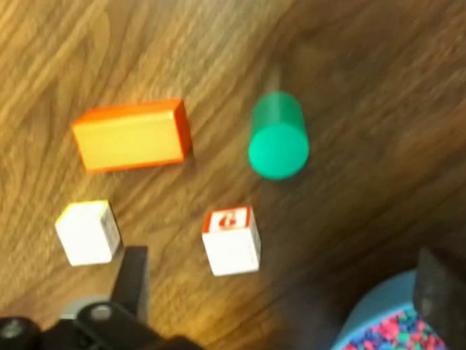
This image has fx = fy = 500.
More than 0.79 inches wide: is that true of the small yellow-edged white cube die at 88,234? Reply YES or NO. YES
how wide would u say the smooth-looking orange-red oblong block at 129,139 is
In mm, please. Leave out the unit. 39
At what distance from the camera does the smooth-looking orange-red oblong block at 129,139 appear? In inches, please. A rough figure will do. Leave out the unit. 11
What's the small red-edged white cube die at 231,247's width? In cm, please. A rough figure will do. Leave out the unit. 3
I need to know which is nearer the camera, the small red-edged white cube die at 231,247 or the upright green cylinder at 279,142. upright green cylinder
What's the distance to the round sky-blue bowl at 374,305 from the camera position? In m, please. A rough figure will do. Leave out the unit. 0.30
